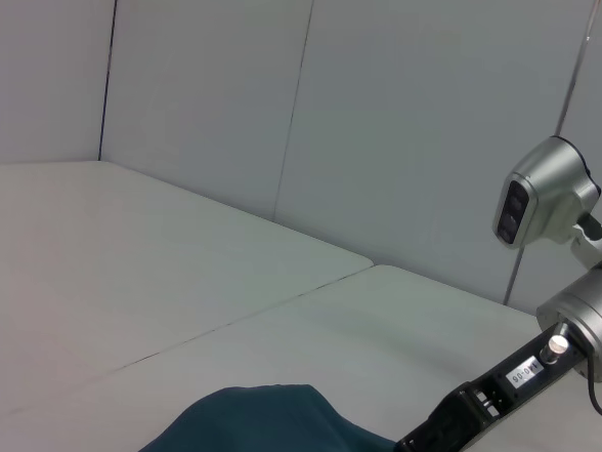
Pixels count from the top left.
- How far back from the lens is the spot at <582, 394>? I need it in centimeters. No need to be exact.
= 61
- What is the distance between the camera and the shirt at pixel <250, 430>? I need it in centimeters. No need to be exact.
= 44
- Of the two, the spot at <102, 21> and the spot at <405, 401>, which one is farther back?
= spot at <102, 21>
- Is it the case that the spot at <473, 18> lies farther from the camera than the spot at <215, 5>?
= No.
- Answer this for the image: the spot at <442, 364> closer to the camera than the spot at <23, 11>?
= Yes.
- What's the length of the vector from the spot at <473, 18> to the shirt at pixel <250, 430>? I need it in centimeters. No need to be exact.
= 62
